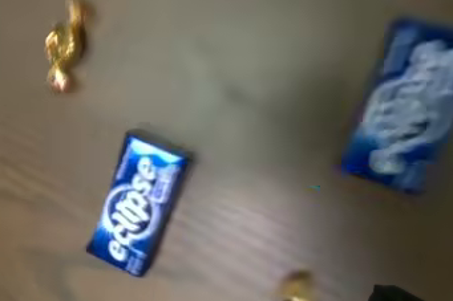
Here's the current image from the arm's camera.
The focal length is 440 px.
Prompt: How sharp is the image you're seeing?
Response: Blurry and low in detail

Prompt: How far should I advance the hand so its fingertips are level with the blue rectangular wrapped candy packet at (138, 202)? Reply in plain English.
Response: Estimated 15.3 cm.

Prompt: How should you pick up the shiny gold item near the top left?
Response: Close your gripper gently around its middle so you don't crush it or tear its shiny covering.

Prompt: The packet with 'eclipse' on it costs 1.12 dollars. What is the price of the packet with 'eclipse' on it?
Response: 1.12 dollars

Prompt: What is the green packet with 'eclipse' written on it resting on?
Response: The packet marked 'eclipse' is blue, not green, and it rests on a brownish, wood-like surface.

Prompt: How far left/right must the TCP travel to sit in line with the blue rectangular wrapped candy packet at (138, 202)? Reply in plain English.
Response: Probably 3.2 cm left.

